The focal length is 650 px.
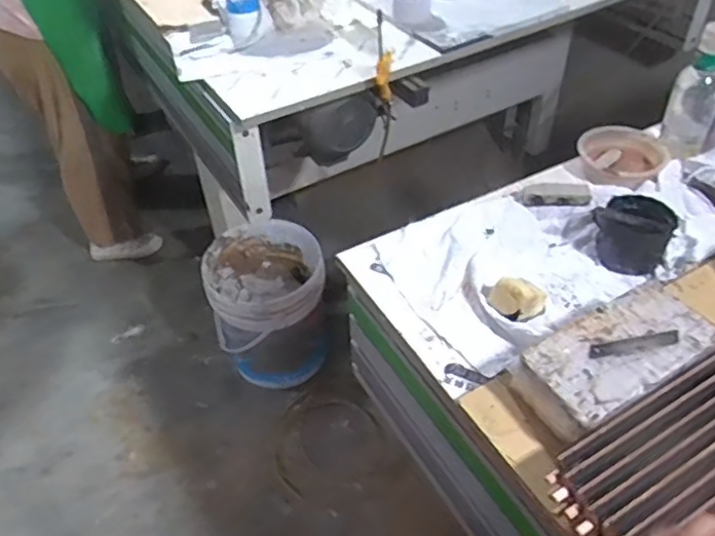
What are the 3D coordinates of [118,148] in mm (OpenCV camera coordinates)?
(-700, -351, 1893)

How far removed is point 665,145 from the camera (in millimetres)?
1030

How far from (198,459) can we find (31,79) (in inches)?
42.65

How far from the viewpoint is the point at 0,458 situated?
1.671 metres

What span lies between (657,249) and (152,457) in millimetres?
1321

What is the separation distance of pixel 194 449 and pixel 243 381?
22.7cm

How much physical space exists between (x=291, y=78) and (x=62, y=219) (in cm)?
142.6

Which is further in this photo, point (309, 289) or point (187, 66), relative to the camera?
point (309, 289)

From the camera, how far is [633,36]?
1949mm

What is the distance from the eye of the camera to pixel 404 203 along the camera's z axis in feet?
6.860

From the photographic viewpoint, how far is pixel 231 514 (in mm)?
1533

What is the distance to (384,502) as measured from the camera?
1488 millimetres

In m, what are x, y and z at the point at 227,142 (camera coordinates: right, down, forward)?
(-0.245, -0.237, 1.219)

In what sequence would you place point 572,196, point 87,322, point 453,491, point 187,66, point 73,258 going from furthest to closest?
point 73,258 > point 87,322 > point 187,66 > point 572,196 > point 453,491

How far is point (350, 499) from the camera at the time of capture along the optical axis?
1570 millimetres

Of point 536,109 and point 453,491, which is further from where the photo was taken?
point 536,109

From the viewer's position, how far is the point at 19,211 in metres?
2.475

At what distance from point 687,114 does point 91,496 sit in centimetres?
151.6

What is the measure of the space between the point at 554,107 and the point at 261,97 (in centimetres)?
134.2

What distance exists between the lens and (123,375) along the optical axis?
6.009 feet

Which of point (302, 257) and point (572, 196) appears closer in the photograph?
point (572, 196)

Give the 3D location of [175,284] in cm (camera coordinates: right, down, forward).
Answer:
(-57.6, 5.4, 204.0)

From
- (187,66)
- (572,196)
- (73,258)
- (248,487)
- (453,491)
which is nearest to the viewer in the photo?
(453,491)
